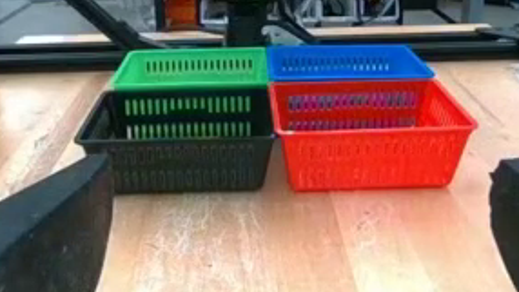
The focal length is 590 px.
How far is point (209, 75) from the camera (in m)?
0.600
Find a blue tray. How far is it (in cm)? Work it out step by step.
Pixel: (307, 62)
Opposite edges: (269, 63), (425, 63)
Apparent size = 425 - 269 = 156 px
Real size ≈ 15.4 cm
Distance from the camera = focal length * real size / apparent size = 590 * 15.4 / 156 = 58.2 cm
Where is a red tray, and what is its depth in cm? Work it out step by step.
Pixel: (372, 135)
Opposite edges: (279, 137), (473, 132)
Apparent size = sqrt((473 - 279)^2 + (137 - 132)^2) = 194 px
Real size ≈ 14.2 cm
Distance from the camera = focal length * real size / apparent size = 590 * 14.2 / 194 = 43.2 cm
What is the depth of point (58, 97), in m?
0.672
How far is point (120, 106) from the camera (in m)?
0.533
